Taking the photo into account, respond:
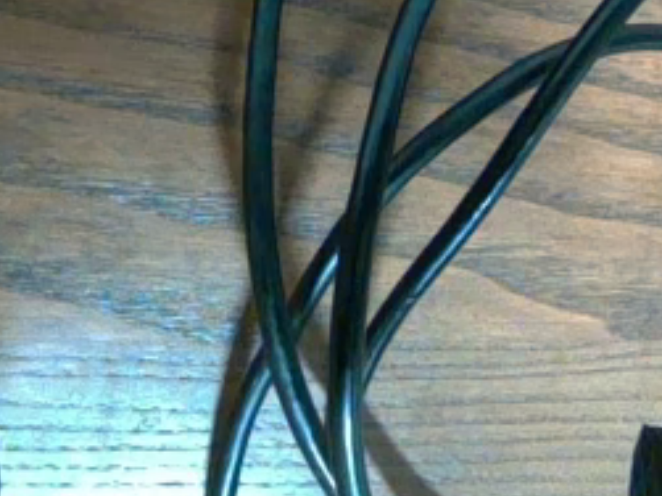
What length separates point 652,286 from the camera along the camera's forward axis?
0.173 meters

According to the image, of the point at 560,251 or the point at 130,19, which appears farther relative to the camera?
the point at 560,251

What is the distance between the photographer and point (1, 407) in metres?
0.141

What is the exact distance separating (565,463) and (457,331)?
0.126 ft

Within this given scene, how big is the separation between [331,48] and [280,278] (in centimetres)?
4.0

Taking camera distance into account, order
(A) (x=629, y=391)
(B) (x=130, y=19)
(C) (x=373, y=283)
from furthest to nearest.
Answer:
1. (A) (x=629, y=391)
2. (C) (x=373, y=283)
3. (B) (x=130, y=19)

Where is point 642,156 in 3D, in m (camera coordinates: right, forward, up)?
(0.060, 0.166, 0.018)

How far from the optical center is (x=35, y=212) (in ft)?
0.445

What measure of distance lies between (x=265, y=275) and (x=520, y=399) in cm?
6.0

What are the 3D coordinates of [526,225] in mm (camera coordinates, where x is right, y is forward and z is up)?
(37, 162, 4)

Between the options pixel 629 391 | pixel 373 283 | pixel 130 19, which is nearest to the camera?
pixel 130 19

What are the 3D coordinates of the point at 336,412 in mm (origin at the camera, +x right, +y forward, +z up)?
(1, 147, -27)

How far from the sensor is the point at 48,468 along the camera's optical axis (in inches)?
5.73

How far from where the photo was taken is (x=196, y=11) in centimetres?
13.6

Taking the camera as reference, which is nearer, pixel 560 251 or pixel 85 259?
pixel 85 259

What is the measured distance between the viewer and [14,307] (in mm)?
138

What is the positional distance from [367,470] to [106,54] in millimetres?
89

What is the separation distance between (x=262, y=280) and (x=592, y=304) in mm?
68

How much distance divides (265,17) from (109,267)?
0.048 meters

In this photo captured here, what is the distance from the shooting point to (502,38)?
0.152 metres

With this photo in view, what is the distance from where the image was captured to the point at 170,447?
5.94 inches

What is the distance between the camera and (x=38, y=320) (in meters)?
0.140

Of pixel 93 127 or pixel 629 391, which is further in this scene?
pixel 629 391
